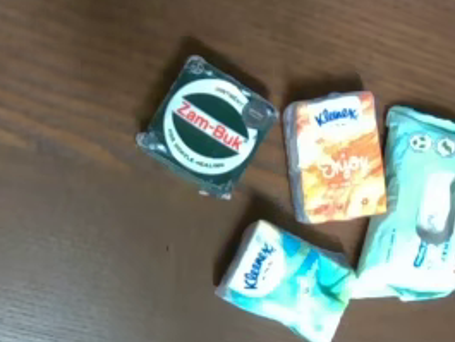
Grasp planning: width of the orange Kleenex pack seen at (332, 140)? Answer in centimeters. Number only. 5.4
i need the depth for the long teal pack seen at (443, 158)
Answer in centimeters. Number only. 33.5
